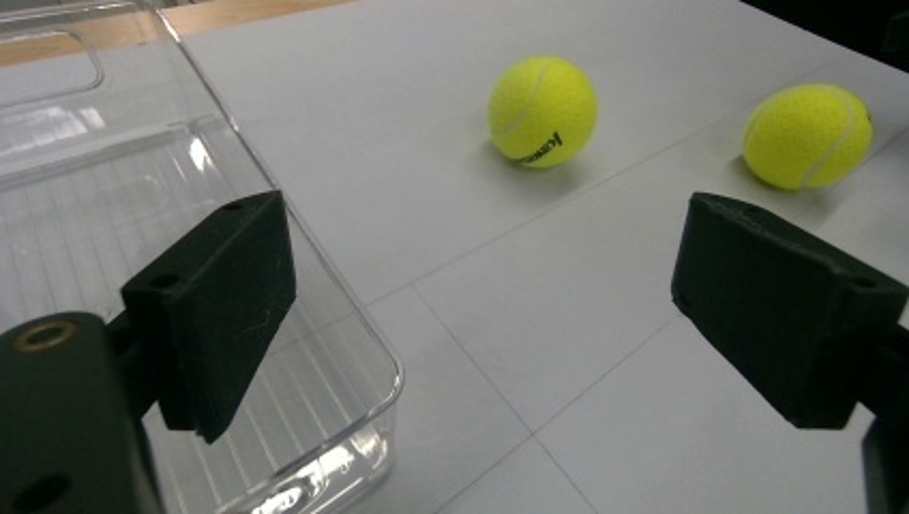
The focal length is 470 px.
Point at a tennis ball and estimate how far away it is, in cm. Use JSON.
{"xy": [541, 112], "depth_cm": 25.9}
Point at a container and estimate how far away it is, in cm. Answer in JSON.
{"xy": [127, 155], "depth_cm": 27.3}
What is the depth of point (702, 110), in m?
0.377
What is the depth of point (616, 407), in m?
0.206
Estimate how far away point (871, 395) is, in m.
0.064
